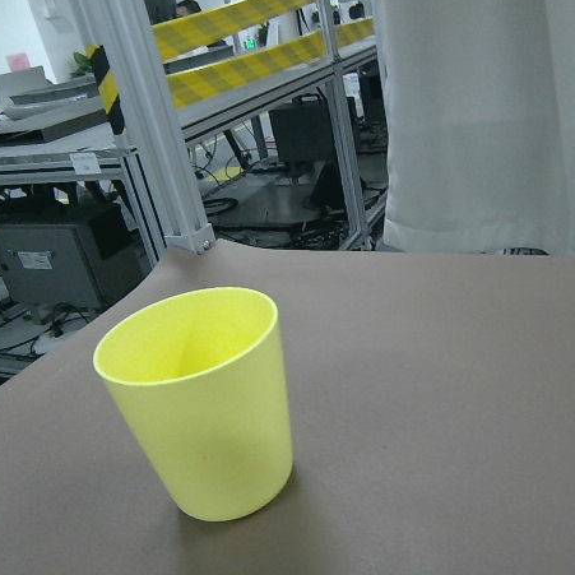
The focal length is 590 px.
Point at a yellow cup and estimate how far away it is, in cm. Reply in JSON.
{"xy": [211, 459], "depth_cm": 25.5}
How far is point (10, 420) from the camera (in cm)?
38.3
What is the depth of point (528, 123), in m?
0.57
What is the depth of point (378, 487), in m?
0.28
